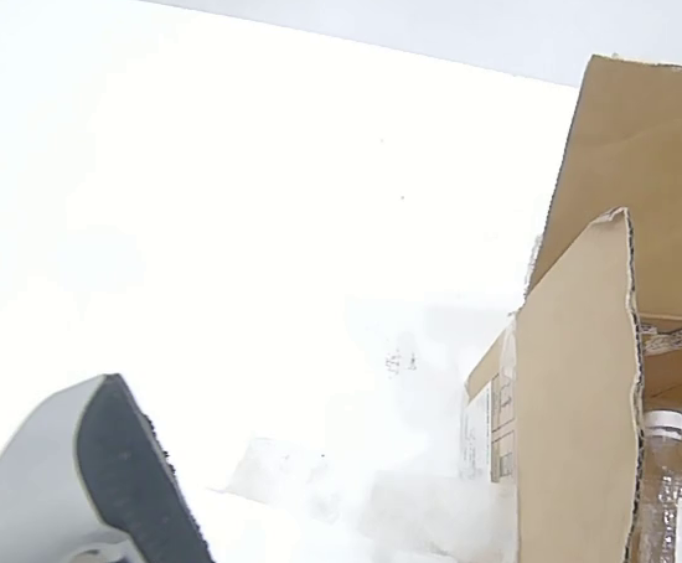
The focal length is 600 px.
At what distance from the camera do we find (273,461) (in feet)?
1.391

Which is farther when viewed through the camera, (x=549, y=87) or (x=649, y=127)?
(x=549, y=87)

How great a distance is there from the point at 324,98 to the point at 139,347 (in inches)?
10.00

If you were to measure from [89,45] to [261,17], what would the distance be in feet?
2.802

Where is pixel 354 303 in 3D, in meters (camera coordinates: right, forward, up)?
(0.010, 0.469, -0.017)

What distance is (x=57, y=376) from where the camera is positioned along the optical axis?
0.448 meters

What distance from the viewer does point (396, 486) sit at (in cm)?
41.6

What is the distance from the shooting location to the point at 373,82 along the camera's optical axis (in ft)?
1.787

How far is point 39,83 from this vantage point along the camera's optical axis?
53.9 centimetres

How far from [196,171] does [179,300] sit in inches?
4.24

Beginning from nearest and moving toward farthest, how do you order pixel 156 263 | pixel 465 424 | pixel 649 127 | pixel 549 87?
pixel 649 127
pixel 465 424
pixel 156 263
pixel 549 87

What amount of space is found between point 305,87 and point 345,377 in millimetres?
251

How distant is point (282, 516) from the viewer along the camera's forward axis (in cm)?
40.9

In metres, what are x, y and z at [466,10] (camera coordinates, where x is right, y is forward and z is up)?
(0.274, 1.368, 0.584)

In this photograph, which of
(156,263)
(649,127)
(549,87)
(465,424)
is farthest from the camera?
(549,87)

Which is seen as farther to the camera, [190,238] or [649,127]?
[190,238]

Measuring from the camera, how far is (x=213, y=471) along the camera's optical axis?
42.2 centimetres

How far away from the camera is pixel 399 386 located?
0.445 meters

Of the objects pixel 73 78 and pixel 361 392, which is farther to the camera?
pixel 73 78

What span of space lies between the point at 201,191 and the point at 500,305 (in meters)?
0.251

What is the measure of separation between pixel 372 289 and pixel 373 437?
0.116 meters

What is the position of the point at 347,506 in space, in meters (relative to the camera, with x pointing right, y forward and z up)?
(0.003, 0.411, -0.160)

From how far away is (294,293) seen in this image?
473 millimetres
